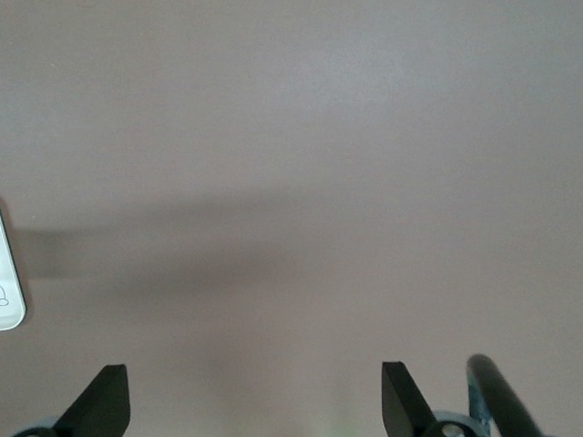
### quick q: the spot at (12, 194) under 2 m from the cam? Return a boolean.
true

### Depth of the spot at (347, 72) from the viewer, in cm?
about 59.2 cm

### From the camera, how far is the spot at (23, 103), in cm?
about 60.2 cm

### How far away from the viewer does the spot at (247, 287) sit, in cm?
about 66.0 cm

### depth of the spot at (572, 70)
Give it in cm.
about 59.0 cm

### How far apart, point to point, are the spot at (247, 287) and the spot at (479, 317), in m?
about 0.361 m

